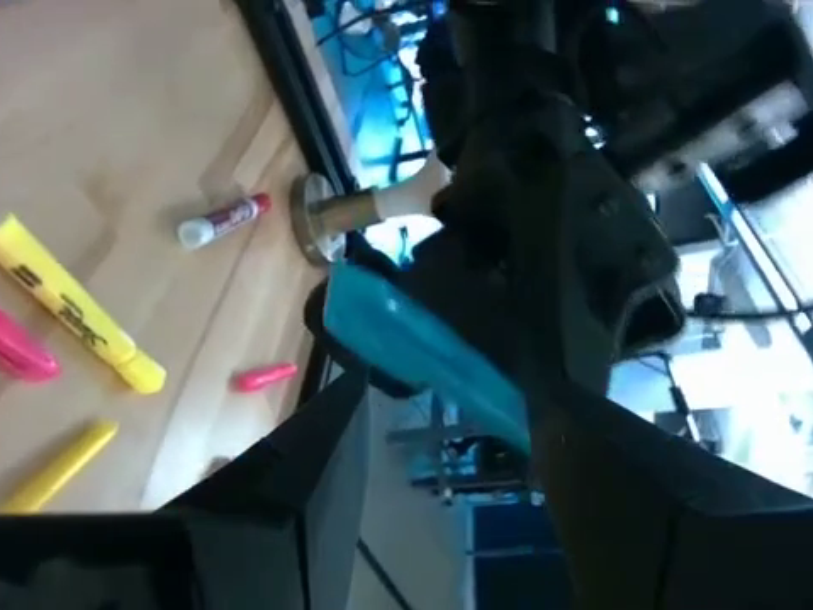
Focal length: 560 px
lateral correction for the yellow highlighter seen at x=4, y=238 ... left: 18.0 centimetres
the yellow highlighter seen at x=4, y=238 offset from the jaw tips along pointing direction ... 12.9 centimetres
